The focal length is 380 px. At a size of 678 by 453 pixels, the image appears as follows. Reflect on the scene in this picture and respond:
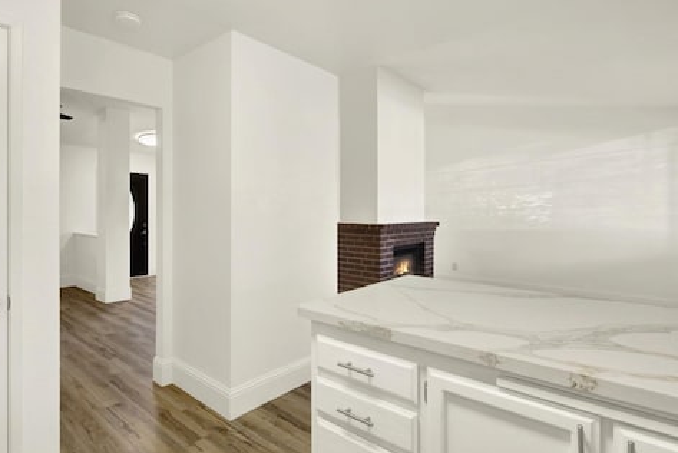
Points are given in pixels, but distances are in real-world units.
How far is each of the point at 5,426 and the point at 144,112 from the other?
13.5 feet

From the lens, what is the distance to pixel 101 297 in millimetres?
4999

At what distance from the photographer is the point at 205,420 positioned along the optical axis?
240 centimetres

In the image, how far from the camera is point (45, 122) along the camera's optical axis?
1.57 m

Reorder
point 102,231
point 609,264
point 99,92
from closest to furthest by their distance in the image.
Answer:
1. point 99,92
2. point 102,231
3. point 609,264

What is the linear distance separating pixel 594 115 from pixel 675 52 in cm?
268

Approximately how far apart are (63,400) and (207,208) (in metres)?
1.65

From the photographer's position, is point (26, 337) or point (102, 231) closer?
point (26, 337)

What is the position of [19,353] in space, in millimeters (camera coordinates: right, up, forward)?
(-1375, -544, 1507)

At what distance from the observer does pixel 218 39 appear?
251cm

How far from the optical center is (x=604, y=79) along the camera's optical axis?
3967 millimetres

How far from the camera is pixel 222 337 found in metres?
2.50

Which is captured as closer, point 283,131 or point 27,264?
point 27,264

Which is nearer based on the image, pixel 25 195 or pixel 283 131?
pixel 25 195

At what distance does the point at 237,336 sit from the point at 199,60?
197cm

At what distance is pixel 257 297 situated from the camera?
2652mm

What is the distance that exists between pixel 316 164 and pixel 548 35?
6.16 ft

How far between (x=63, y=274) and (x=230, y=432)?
534 centimetres

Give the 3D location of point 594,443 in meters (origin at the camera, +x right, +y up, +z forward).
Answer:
(0.57, -0.49, 0.94)

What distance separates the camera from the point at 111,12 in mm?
2135

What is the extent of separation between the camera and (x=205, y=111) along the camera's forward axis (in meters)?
2.60

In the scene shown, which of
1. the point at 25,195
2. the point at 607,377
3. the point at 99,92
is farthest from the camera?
the point at 99,92

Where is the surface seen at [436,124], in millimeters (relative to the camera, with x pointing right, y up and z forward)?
(1606, 1751, 6604)
